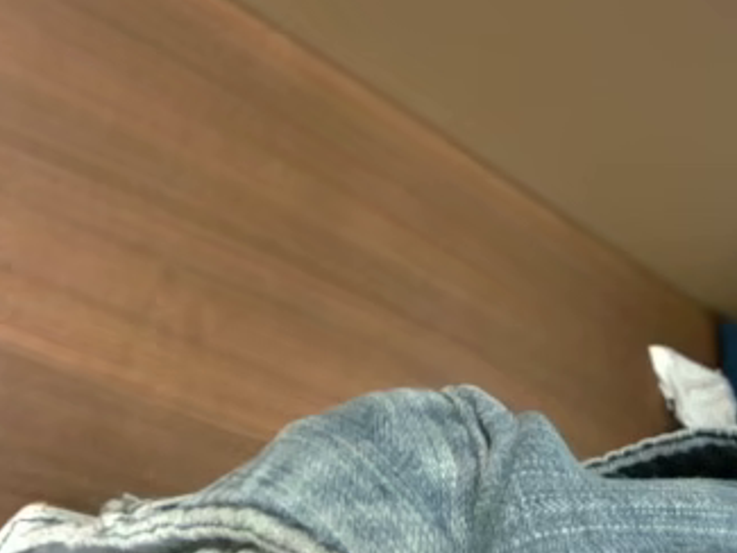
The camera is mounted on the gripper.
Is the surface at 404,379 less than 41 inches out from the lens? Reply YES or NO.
YES

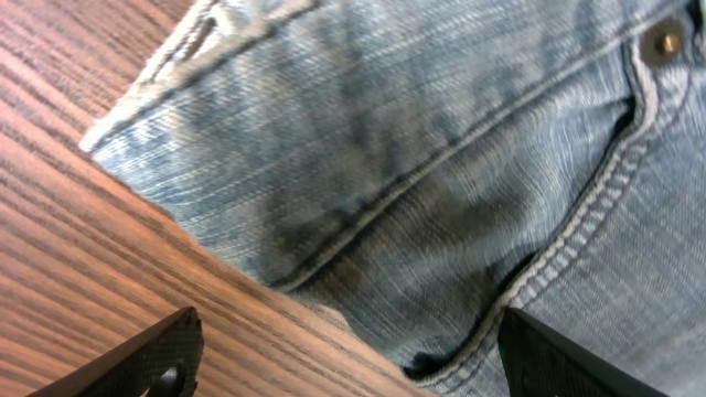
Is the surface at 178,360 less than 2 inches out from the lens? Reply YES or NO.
NO

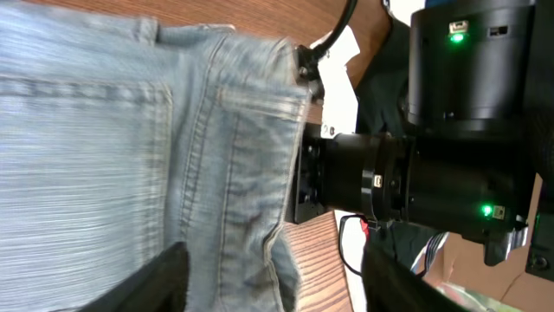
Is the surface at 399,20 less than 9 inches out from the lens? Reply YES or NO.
NO

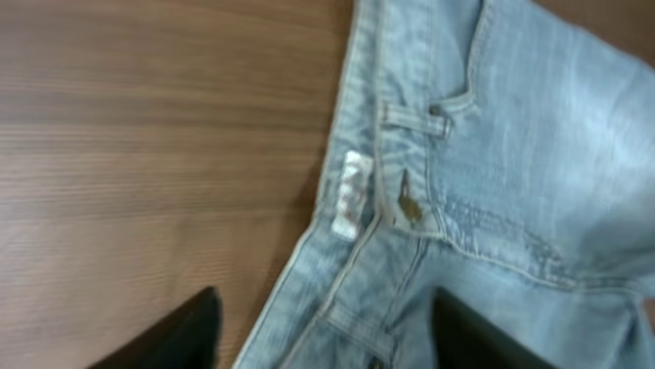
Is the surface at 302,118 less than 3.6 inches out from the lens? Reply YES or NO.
NO

